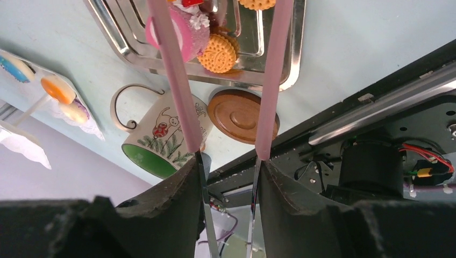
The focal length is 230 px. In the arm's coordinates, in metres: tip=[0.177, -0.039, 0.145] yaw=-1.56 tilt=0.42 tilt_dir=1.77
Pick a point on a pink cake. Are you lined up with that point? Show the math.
Pink cake: pixel (190, 21)
Going straight down, the gripper lands at: (285, 42)
Offset right in the image ~ -0.084 m
Offset up in the image ~ 0.018 m
Image right, in the arm's axes = (cos(yaw), sin(yaw)) = (cos(-1.56), sin(-1.56)) = (0.011, -1.000)
Image up, in the arm's axes = (-sin(yaw), cos(yaw)) = (1.000, 0.011)
Move = offset right * image right + offset up * image up = -0.084 * (0.011, -1.000) + 0.018 * (1.000, 0.011) = (0.017, 0.084) m
Target = tip + move = (0.177, -0.039) + (0.017, 0.084) = (0.194, 0.045) m
Length of the move = sqrt(0.017**2 + 0.084**2) = 0.086 m
Lined up (within 0.02 m)? 0.086 >= 0.02, so no
